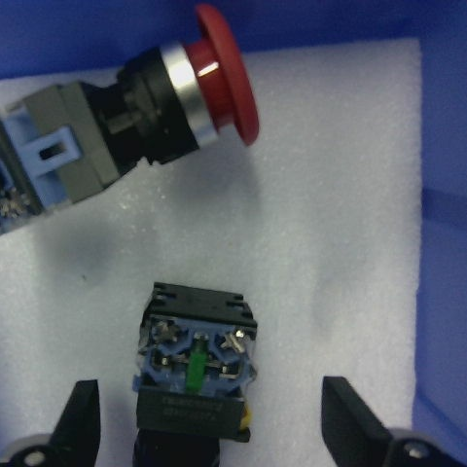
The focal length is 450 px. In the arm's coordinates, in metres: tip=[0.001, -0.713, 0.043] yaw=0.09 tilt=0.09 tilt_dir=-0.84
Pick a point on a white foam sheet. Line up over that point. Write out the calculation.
White foam sheet: pixel (301, 221)
Spot straight below the gripper: (207, 397)
Error right in the picture ~ 0.035 m
Error up in the picture ~ 0.060 m
Picture right, in the arm's axes = (cos(yaw), sin(yaw)) = (cos(0.09), sin(0.09)) = (0.996, 0.090)
Picture up, in the arm's axes = (-sin(yaw), cos(yaw)) = (-0.090, 0.996)
Move = error right * picture right + error up * picture up = 0.035 * (0.996, 0.090) + 0.060 * (-0.090, 0.996) = (0.029, 0.063) m
Goal = tip + move = (0.001, -0.713) + (0.029, 0.063) = (0.030, -0.650) m
Length of the move = sqrt(0.029**2 + 0.063**2) = 0.069 m
Lined up to begin with (within 0.02 m)? 0.069 >= 0.02, so no
